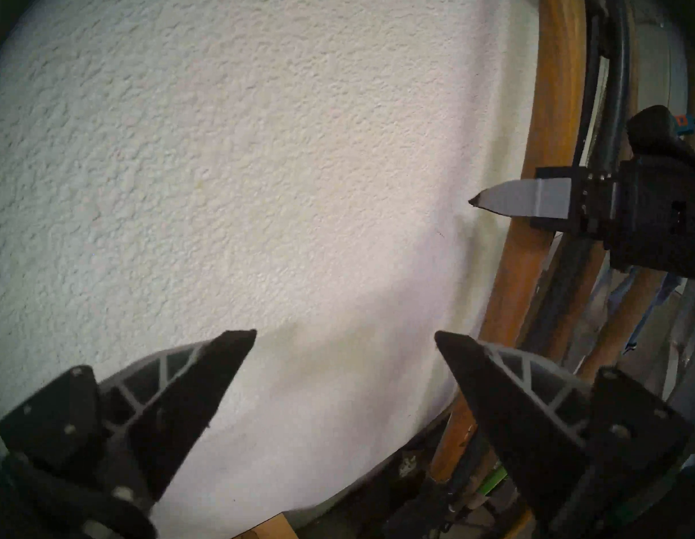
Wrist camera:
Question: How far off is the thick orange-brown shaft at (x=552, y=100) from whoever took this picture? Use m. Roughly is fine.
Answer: 0.16m

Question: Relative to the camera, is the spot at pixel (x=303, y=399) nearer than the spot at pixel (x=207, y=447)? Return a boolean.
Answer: false

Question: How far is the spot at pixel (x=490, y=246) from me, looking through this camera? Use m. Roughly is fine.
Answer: 0.37m

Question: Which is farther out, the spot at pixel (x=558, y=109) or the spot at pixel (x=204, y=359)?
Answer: the spot at pixel (x=558, y=109)

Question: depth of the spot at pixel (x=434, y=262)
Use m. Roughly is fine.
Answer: 0.29m

